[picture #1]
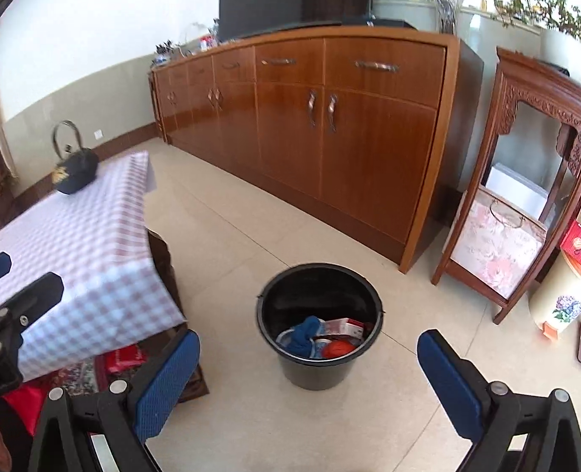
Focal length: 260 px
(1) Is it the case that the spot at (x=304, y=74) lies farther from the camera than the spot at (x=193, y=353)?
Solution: Yes
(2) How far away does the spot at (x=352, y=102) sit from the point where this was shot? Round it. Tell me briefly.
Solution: The camera depth at the spot at (x=352, y=102) is 0.70 m.
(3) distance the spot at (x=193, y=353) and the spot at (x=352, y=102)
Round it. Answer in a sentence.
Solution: The spot at (x=193, y=353) and the spot at (x=352, y=102) are 0.79 m apart.
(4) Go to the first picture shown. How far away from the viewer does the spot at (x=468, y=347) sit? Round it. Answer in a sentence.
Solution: Measured from the camera, the spot at (x=468, y=347) is 0.59 m away.
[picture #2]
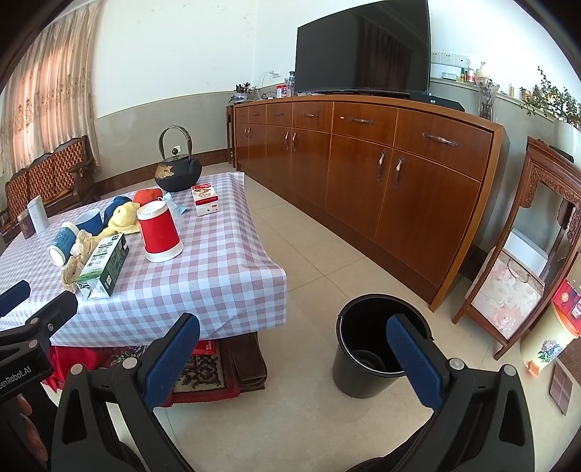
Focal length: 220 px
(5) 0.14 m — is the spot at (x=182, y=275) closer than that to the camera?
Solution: No
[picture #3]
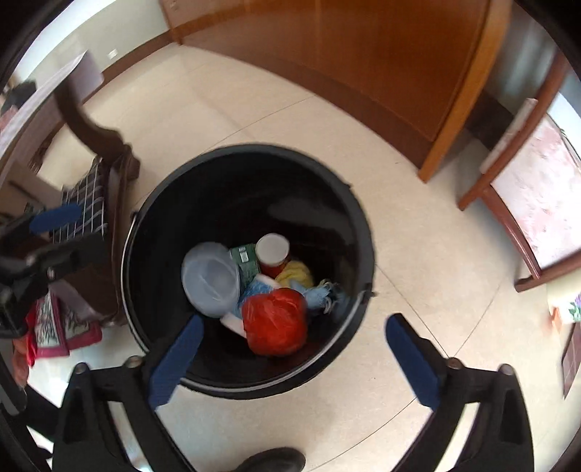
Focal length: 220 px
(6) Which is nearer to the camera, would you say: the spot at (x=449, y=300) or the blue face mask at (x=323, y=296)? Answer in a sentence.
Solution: In the depth comparison of the spot at (x=449, y=300) and the blue face mask at (x=323, y=296), the closer one is the blue face mask at (x=323, y=296).
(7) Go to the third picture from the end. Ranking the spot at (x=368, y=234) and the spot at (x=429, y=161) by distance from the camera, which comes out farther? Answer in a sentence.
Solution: Looking at the spot at (x=368, y=234) and the spot at (x=429, y=161), the one further back is the spot at (x=368, y=234).
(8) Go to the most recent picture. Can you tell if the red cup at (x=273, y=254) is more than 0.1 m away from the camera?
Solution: Yes
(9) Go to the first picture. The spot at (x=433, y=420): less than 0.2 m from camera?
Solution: No
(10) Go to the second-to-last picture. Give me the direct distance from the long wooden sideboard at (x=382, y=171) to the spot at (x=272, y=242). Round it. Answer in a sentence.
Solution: Measured point to point, the long wooden sideboard at (x=382, y=171) and the spot at (x=272, y=242) are 0.66 m apart.
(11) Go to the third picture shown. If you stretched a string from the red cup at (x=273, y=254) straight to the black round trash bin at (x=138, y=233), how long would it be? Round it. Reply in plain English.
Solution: Straight-line distance, the red cup at (x=273, y=254) to the black round trash bin at (x=138, y=233): 0.20 m.
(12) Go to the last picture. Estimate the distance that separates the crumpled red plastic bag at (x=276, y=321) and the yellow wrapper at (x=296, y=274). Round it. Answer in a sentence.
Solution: The distance separating the crumpled red plastic bag at (x=276, y=321) and the yellow wrapper at (x=296, y=274) is roughly 0.13 m.
